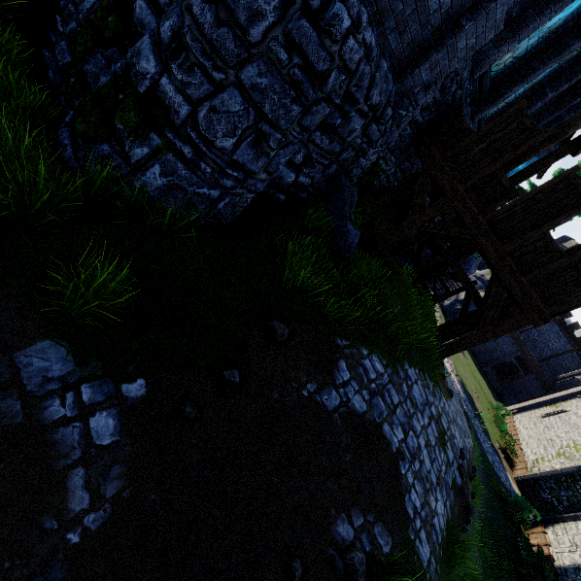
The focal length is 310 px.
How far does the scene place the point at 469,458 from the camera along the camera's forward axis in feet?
27.6

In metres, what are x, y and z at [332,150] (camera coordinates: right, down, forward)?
(0.88, -2.90, 6.42)

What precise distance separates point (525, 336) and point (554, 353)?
12.8ft

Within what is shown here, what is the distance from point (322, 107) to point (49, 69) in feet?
16.1

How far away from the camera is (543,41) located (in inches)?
378

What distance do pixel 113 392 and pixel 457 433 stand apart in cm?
817

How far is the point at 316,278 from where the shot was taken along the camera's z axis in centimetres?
625

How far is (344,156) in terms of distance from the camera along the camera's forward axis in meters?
6.88

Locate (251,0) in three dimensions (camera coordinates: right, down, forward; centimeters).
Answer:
(-46, -343, 364)

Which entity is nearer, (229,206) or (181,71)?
(181,71)

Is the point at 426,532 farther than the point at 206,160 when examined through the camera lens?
Yes

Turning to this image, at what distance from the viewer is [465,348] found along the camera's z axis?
9.02 meters

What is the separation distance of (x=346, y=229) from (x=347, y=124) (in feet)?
7.48

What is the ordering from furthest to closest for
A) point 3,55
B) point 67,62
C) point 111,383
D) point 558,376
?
1. point 558,376
2. point 67,62
3. point 3,55
4. point 111,383

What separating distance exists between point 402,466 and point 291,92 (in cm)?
589

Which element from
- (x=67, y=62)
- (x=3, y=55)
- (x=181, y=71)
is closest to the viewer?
(x=181, y=71)

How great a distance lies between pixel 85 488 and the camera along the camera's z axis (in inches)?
106

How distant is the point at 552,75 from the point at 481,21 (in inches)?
357

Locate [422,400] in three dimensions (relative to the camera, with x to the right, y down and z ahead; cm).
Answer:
(280, 234, 667)

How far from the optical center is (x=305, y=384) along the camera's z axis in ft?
15.2

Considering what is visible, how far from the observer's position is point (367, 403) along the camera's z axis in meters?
5.24

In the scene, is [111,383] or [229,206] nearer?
[111,383]

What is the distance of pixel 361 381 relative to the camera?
213 inches
